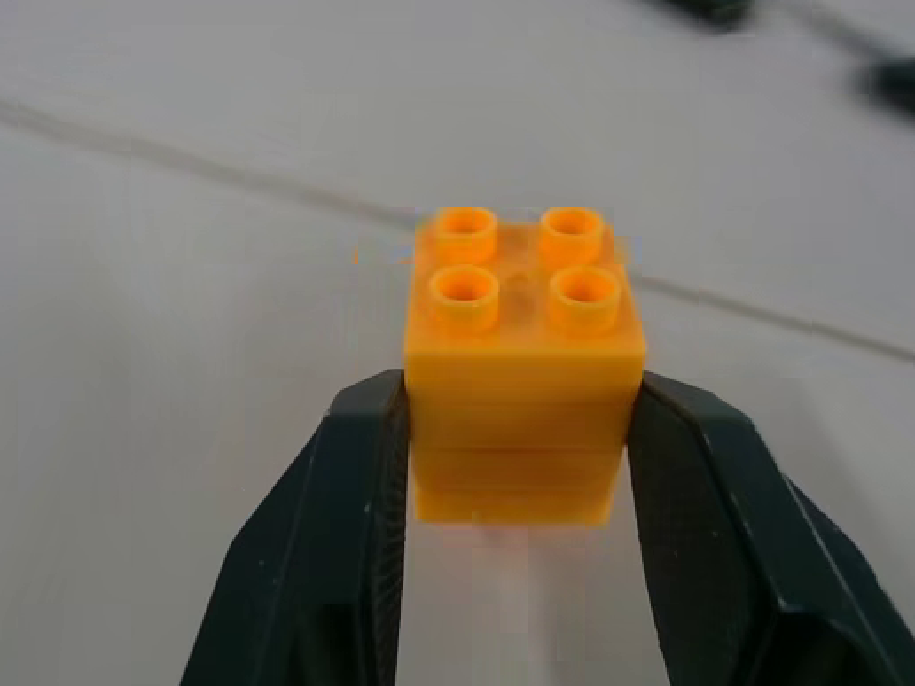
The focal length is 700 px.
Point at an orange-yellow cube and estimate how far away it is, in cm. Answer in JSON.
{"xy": [525, 360], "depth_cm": 8.7}
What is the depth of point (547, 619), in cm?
9.3
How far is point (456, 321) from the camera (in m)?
0.09
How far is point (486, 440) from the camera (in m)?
0.10
